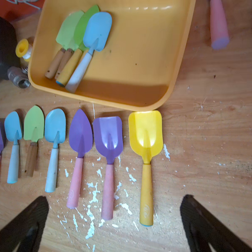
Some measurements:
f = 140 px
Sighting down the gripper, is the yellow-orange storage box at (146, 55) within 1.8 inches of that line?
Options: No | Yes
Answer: No
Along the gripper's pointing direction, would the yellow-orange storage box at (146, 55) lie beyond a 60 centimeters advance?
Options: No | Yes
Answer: No
